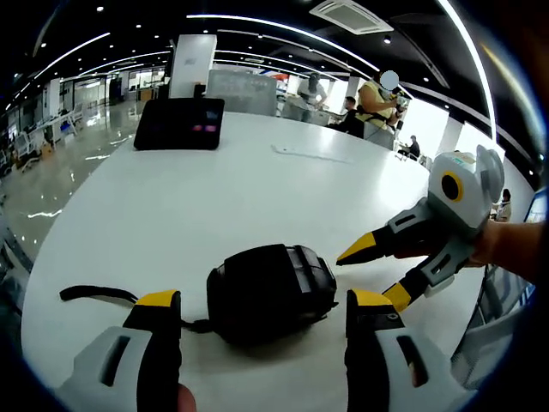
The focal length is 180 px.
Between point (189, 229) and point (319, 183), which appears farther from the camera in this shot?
point (319, 183)

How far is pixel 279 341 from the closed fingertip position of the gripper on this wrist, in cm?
6.2

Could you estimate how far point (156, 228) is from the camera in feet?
0.669

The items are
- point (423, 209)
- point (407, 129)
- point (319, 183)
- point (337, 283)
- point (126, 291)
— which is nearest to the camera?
point (126, 291)

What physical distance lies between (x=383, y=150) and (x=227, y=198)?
133.4 centimetres

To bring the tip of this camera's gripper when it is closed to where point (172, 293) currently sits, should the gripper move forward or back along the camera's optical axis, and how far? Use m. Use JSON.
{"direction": "back", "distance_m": 0.022}

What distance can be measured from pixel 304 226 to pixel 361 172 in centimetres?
40.7

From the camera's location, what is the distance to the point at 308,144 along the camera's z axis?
64.4cm

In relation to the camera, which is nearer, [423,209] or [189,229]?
[423,209]

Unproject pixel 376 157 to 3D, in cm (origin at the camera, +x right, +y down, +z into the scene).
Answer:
(57.8, -27.8, 83.1)

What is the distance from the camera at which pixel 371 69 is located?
3.785 meters

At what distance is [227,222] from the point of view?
0.792ft

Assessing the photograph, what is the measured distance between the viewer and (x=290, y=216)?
0.277 m

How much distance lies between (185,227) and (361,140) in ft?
4.560

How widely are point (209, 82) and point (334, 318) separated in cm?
119.1

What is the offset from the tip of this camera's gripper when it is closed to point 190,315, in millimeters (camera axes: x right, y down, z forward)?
(-75, 39, 18)

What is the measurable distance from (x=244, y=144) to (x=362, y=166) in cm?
43.2

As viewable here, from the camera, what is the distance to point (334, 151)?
65.9 centimetres

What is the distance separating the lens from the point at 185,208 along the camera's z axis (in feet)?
0.807

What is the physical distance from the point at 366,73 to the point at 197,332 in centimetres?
675.0

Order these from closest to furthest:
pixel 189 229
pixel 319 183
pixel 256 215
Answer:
pixel 189 229 → pixel 256 215 → pixel 319 183

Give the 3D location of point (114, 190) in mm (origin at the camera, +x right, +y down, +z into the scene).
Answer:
(-281, -32, 238)

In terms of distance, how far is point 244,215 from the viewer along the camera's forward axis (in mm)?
259

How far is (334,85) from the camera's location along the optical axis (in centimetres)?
526.9

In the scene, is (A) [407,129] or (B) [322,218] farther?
(A) [407,129]

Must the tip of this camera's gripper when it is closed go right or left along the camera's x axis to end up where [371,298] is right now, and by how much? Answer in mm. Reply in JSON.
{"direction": "right", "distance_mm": 56}

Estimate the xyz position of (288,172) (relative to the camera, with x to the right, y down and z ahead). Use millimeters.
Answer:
(44, -84, 406)
